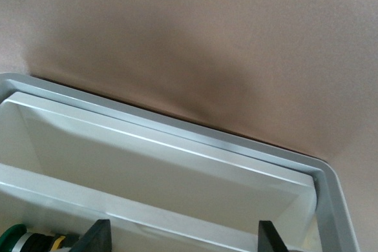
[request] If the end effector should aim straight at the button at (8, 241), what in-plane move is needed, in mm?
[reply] 113mm left and 2mm down
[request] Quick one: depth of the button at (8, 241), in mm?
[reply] ~159mm
